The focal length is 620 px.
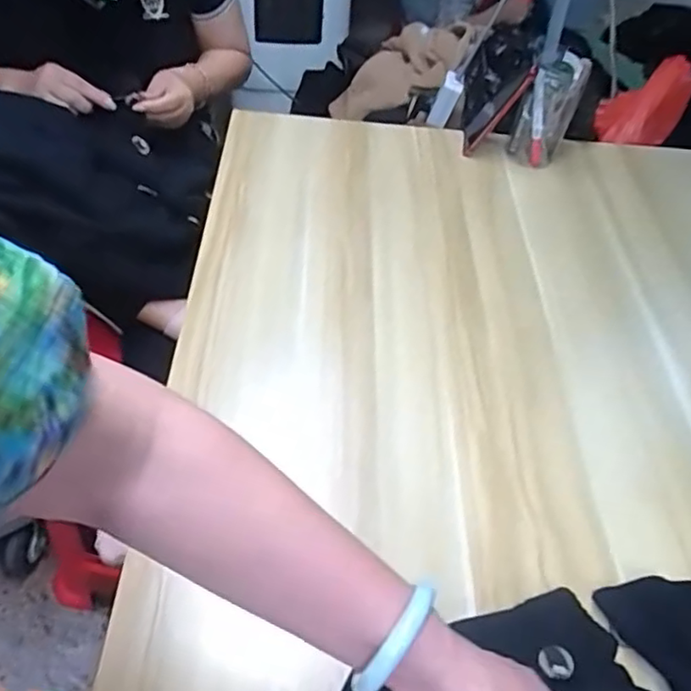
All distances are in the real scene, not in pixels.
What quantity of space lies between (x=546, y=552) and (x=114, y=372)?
0.451 m

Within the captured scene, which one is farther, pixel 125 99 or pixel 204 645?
pixel 125 99

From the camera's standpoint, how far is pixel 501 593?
548mm

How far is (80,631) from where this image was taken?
3.789 feet

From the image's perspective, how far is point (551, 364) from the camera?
0.797 m

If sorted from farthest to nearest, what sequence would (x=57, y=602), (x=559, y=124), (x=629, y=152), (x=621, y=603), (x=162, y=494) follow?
(x=57, y=602)
(x=629, y=152)
(x=559, y=124)
(x=621, y=603)
(x=162, y=494)

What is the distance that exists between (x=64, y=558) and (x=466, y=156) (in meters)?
0.950

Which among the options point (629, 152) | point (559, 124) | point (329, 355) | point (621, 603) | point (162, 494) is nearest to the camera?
point (162, 494)

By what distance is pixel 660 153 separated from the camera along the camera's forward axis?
3.447 feet

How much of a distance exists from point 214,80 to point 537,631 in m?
0.936

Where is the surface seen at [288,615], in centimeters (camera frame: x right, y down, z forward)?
(-2.9, 13.9, 31.9)

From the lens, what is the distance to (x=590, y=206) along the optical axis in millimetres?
966

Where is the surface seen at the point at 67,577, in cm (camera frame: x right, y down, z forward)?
(-49.5, 41.3, 110.6)

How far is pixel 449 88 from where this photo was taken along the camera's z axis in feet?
3.517

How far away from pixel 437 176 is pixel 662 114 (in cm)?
42.1

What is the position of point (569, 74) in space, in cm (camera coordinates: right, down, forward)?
(31.7, -38.4, 88.6)

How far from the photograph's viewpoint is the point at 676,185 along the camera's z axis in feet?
3.371

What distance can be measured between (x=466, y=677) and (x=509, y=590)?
9.76 inches

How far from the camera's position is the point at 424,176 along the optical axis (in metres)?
1.007

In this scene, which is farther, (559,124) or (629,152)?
(629,152)

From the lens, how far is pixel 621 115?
1.071 m

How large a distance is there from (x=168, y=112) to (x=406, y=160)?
373 millimetres

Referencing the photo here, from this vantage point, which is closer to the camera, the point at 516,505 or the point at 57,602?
the point at 516,505
